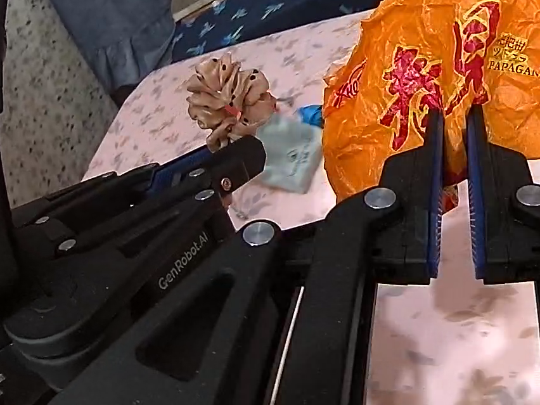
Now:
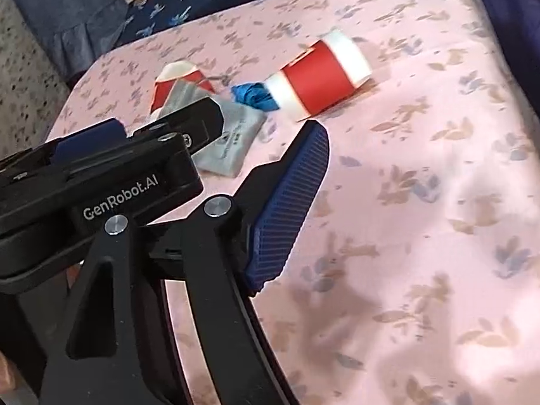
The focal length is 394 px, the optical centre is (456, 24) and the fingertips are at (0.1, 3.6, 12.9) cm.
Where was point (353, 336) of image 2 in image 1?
[423, 335]
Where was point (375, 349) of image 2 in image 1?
[444, 346]
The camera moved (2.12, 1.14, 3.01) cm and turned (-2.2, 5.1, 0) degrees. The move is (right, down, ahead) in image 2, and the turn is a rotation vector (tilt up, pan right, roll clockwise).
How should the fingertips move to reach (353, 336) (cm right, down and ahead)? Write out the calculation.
Same point in image 1: (423, 335)
Lens distortion: too large to triangulate
Depth ≈ 17.2 cm
Right of the camera ≈ -6.1 cm
Down from the camera ≈ 18.4 cm
From the fingertips = (right, down, depth) - fingertips = (-6.1, 18.4, 17.2) - (0.1, 3.6, 12.9) = (-6.2, 14.8, 4.3) cm
Is that point where the fingertips would close? no
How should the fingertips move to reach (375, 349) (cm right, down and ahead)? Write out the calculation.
Same point in image 1: (444, 346)
Lens distortion: too large to triangulate
Depth ≈ 16.5 cm
Right of the camera ≈ -4.6 cm
Down from the camera ≈ 18.7 cm
From the fingertips = (right, down, depth) - fingertips = (-4.6, 18.7, 16.5) - (0.1, 3.6, 12.9) = (-4.7, 15.1, 3.6) cm
Is that point where the fingertips would close? no
